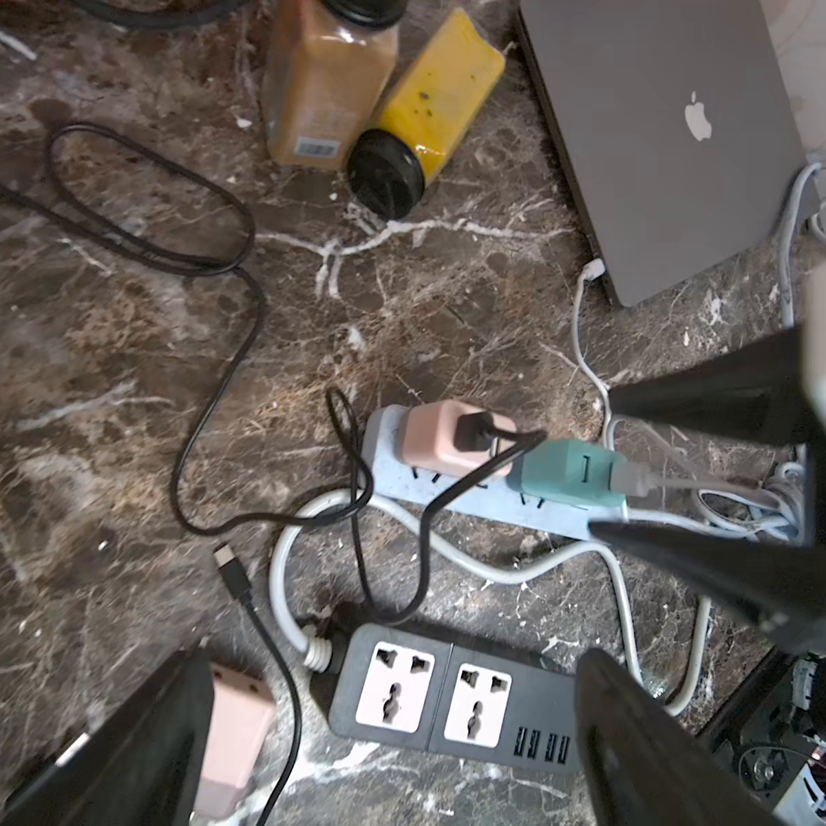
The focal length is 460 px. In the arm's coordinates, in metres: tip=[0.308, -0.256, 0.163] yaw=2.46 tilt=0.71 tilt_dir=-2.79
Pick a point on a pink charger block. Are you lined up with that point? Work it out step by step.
Pink charger block: at (427, 451)
Going straight down, the gripper lands at: (272, 561)
Offset right in the picture: about 0.055 m
Offset up in the picture: about 0.048 m
Picture right, in the arm's axes = (cos(yaw), sin(yaw)) = (cos(2.46), sin(2.46)) = (-0.777, 0.630)
Picture up, in the arm's axes = (-sin(yaw), cos(yaw)) = (-0.630, -0.777)
Move = offset right * picture right + offset up * picture up = 0.055 * (-0.777, 0.630) + 0.048 * (-0.630, -0.777) = (-0.073, -0.003) m
Goal = tip + move = (0.308, -0.256) + (-0.073, -0.003) = (0.235, -0.259) m
Length of the move = sqrt((-0.073)^2 + (-0.003)^2) = 0.073 m
Lined up (within 0.02 m)? 0.073 >= 0.02, so no
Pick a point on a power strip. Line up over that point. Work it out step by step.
Power strip: at (418, 692)
Going straight down, the gripper lands at: (272, 561)
Offset right in the picture: about 0.068 m
Offset up in the picture: about -0.060 m
Picture right, in the arm's axes = (cos(yaw), sin(yaw)) = (cos(2.46), sin(2.46)) = (-0.777, 0.630)
Picture up, in the arm's axes = (-sin(yaw), cos(yaw)) = (-0.630, -0.777)
Move = offset right * picture right + offset up * picture up = 0.068 * (-0.777, 0.630) + (-0.060) * (-0.630, -0.777) = (-0.015, 0.089) m
Goal = tip + move = (0.308, -0.256) + (-0.015, 0.089) = (0.293, -0.167) m
Length of the move = sqrt((-0.015)^2 + 0.089^2) = 0.090 m
Already lined up (within 0.02 m)? 0.090 >= 0.02, so no
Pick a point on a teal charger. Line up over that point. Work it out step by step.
Teal charger: at (566, 469)
Going straight down, the gripper lands at: (272, 561)
Offset right in the picture: about 0.126 m
Offset up in the picture: about 0.040 m
Picture right, in the arm's axes = (cos(yaw), sin(yaw)) = (cos(2.46), sin(2.46)) = (-0.777, 0.630)
Picture up, in the arm's axes = (-sin(yaw), cos(yaw)) = (-0.630, -0.777)
Move = offset right * picture right + offset up * picture up = 0.126 * (-0.777, 0.630) + 0.040 * (-0.630, -0.777) = (-0.123, 0.048) m
Goal = tip + move = (0.308, -0.256) + (-0.123, 0.048) = (0.185, -0.208) m
Length of the move = sqrt((-0.123)^2 + 0.048^2) = 0.132 m
Already lined up (within 0.02 m)? 0.132 >= 0.02, so no
